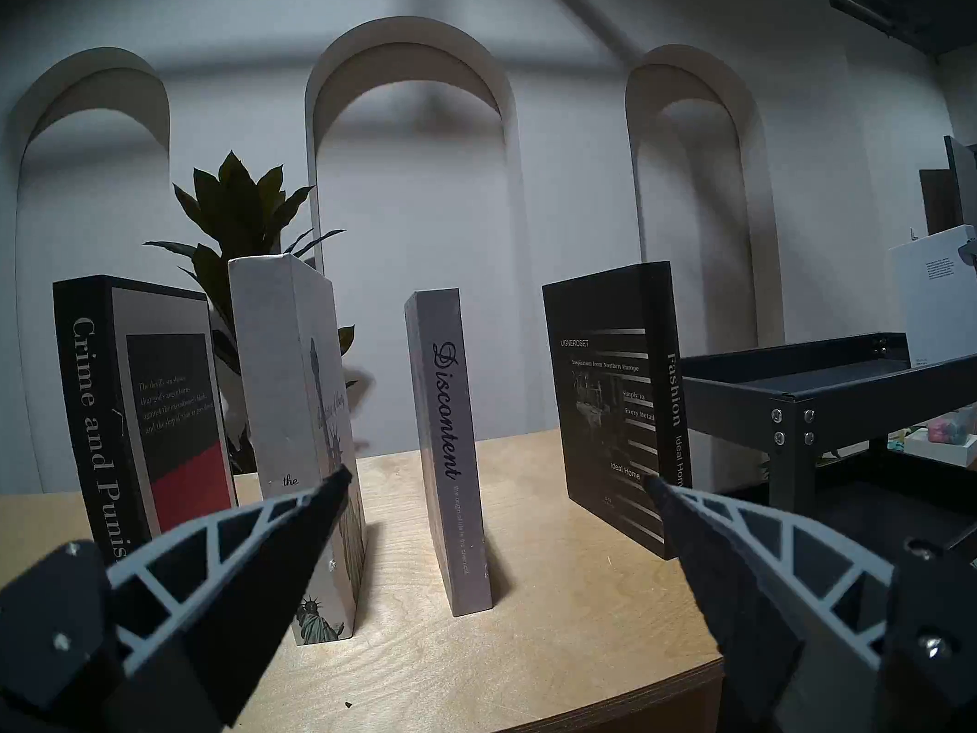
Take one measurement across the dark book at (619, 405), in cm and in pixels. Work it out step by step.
Physical size ≈ 24.6 cm
Endpoints: (605, 272), (634, 540)
Size in pixels = sqrt((634 - 605)^2 + (540 - 272)^2) = 270 px
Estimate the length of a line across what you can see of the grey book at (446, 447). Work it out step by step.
Physical size ≈ 23.8 cm
Endpoints: (430, 291), (465, 614)
Size in pixels = sqrt((465 - 430)^2 + (614 - 291)^2) = 325 px
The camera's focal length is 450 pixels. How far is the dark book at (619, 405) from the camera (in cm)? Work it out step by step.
Depth = focal length * physical size / size in pixels = 450 * 24.6 / 270 = 41.0 cm
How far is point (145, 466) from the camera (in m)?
0.273
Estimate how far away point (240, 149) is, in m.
1.442
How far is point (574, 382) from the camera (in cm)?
46.8
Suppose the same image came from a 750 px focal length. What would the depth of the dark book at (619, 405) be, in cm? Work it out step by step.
Depth = focal length * physical size / size in pixels = 750 * 24.6 / 270 = 68.3 cm
